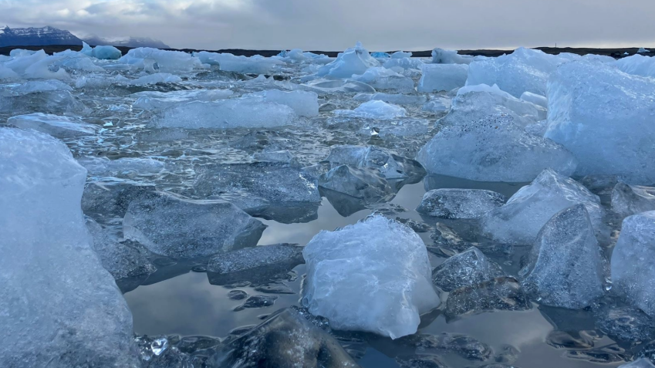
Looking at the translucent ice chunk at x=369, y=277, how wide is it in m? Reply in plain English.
Looks like 0.31 meters.

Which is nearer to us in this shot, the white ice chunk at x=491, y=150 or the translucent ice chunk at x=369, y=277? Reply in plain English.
The translucent ice chunk is closer to the camera.

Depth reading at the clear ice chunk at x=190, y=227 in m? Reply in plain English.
Its depth is about 1.82 meters.

